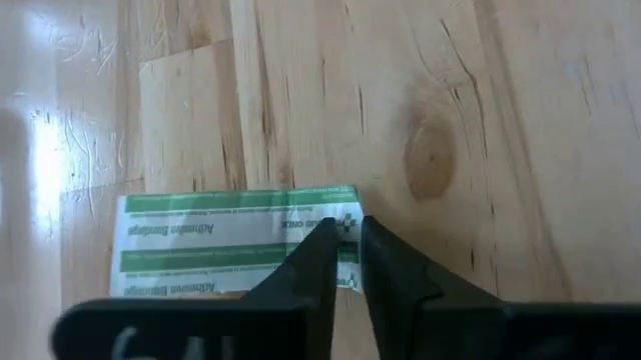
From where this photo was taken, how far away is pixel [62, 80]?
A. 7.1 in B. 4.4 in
B
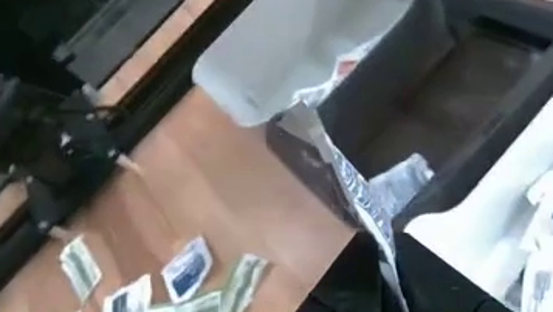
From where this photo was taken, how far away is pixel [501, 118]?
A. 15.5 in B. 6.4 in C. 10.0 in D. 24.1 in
C
